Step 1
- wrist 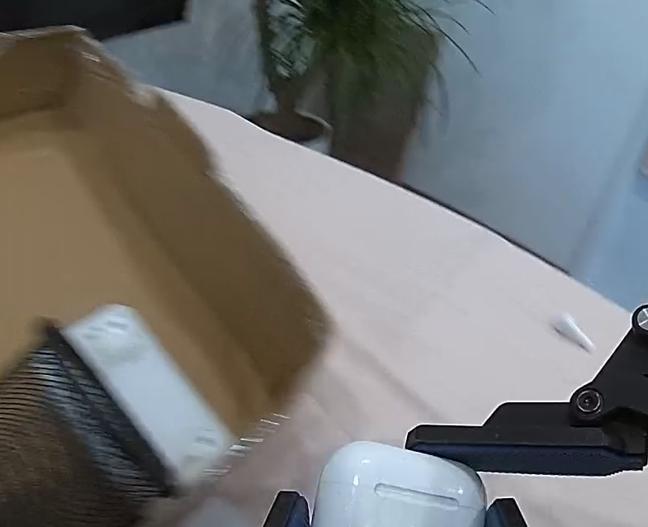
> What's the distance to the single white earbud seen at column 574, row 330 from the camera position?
about 41.7 cm
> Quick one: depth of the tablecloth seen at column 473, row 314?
about 41.8 cm
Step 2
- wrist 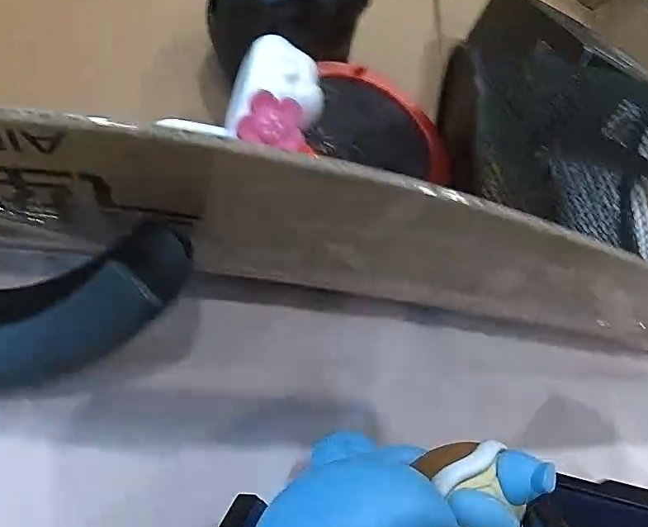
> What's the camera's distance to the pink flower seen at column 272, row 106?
about 16.4 cm
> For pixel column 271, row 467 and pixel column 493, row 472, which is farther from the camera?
pixel column 271, row 467
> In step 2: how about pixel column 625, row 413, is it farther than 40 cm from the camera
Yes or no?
no
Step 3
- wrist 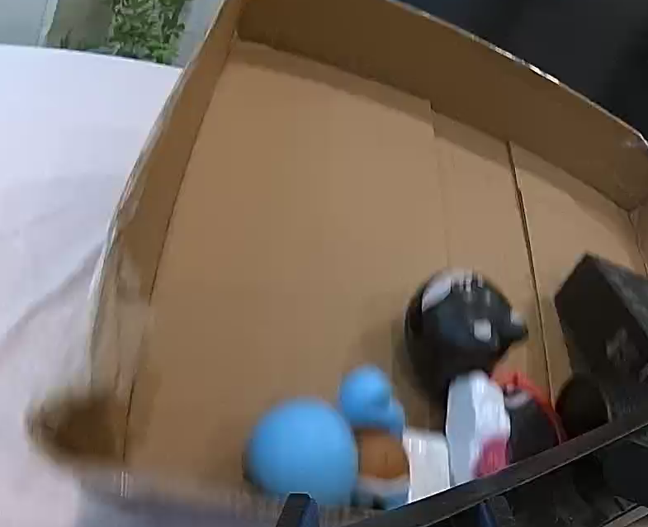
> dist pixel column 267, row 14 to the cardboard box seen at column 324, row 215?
about 17.9 cm
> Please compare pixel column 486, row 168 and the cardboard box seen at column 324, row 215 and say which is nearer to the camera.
the cardboard box seen at column 324, row 215
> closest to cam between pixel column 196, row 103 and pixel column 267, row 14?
pixel column 196, row 103
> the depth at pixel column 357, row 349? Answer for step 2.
about 18.4 cm
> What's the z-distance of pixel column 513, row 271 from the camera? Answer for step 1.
about 47.5 cm
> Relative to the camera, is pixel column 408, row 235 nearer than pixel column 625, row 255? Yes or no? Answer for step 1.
yes
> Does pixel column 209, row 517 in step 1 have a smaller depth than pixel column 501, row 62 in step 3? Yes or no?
yes
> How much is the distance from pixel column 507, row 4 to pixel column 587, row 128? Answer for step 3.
about 74.6 cm
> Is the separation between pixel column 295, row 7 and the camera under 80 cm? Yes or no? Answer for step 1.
no
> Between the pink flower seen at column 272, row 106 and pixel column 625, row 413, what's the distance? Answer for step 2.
about 20.3 cm
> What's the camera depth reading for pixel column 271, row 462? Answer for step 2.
about 14.2 cm
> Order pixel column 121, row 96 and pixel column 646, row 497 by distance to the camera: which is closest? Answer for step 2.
pixel column 646, row 497
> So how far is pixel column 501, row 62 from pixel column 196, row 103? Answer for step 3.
about 24.6 cm
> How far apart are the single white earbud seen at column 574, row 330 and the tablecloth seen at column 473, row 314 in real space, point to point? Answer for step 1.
about 9.8 cm
